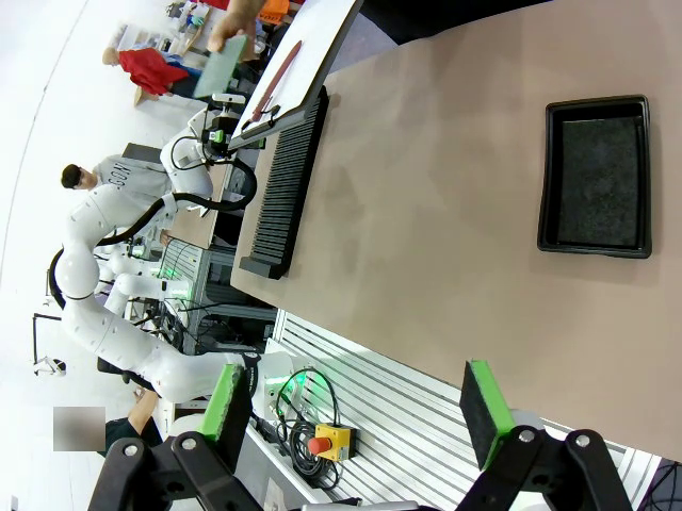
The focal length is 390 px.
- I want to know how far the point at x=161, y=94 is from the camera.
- 280 centimeters
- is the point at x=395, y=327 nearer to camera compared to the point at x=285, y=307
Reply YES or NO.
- YES
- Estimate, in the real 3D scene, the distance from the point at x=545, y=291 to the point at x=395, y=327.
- 25 centimeters
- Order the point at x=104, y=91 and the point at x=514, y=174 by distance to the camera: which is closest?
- the point at x=514, y=174
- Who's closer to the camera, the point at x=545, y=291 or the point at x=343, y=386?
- the point at x=545, y=291
